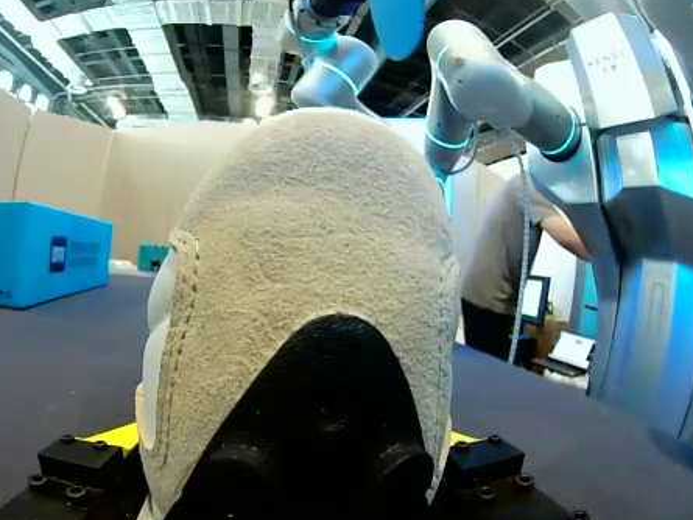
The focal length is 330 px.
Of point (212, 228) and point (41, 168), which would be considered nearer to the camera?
point (212, 228)

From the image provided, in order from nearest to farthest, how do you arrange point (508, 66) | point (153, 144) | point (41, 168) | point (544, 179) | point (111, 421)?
point (111, 421), point (508, 66), point (544, 179), point (41, 168), point (153, 144)

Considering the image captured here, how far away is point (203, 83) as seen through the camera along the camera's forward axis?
4508 millimetres

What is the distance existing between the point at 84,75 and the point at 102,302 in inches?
226.78

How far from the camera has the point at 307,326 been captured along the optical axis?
0.196 ft

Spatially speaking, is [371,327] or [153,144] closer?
[371,327]

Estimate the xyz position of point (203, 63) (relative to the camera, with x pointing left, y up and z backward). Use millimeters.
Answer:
(1985, 3099, -4041)

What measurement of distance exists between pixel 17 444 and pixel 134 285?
2.148 ft

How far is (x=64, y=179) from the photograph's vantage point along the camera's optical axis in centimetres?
182.2

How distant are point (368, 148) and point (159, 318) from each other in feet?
0.201

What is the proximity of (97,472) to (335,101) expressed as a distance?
0.586 metres

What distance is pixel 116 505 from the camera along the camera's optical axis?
0.150 feet

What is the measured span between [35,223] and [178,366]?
0.430m

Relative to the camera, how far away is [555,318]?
7.964 ft

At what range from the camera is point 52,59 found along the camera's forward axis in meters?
2.788

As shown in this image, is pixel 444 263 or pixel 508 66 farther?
pixel 508 66

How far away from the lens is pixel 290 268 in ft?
0.210

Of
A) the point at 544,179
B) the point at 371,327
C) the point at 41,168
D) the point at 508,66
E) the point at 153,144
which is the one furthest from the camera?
the point at 153,144

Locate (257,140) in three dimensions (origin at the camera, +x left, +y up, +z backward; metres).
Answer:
(0.020, 0.028, -0.071)

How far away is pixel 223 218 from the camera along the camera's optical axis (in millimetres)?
66

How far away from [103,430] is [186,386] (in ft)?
0.380

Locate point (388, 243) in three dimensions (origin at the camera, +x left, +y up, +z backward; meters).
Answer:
(-0.009, 0.004, -0.070)

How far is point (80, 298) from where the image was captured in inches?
15.65
